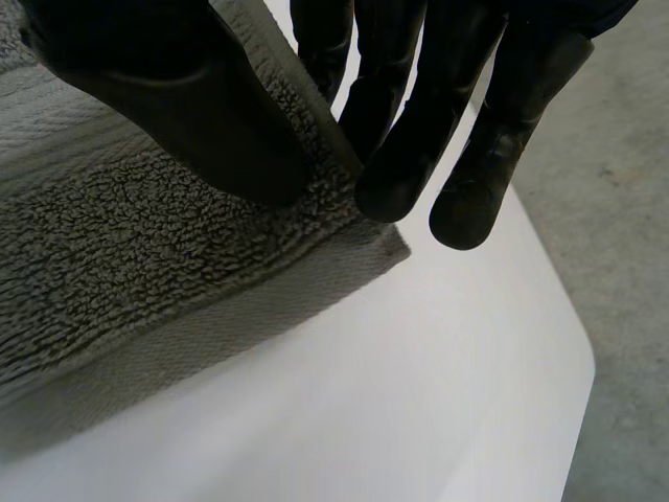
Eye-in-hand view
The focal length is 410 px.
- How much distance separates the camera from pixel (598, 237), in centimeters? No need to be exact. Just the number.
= 53
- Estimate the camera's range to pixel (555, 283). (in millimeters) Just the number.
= 562
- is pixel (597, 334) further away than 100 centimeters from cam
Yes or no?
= no
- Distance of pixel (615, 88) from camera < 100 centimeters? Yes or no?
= yes
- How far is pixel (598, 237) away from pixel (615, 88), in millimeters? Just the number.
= 184
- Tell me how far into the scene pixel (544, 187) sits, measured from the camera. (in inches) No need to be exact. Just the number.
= 22
